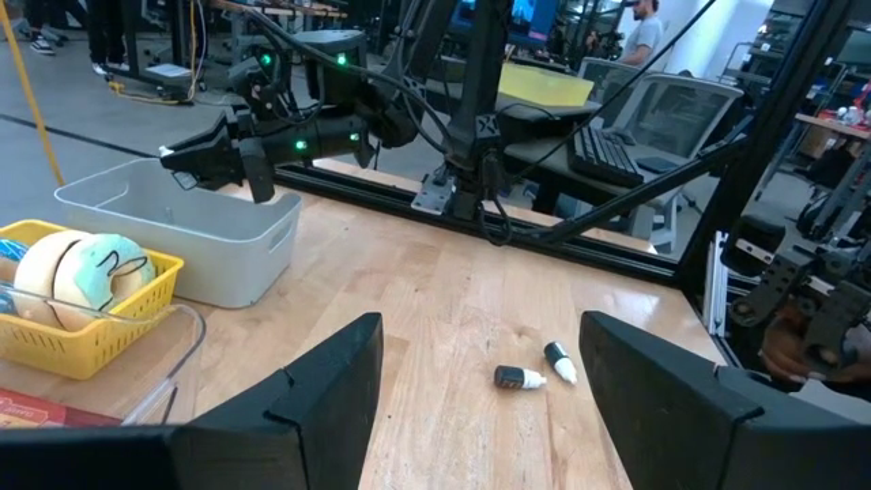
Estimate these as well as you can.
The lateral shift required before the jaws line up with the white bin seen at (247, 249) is 7.3 in to the left.
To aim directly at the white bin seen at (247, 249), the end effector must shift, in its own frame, down.
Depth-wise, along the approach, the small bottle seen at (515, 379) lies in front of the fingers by 9.8 in.
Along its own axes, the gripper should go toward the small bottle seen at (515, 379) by 2.4 in to the right and 7.8 in down.
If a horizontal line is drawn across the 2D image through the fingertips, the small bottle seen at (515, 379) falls below it.
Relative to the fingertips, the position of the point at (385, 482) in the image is lower.
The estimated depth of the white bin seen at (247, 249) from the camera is 15.7 in.
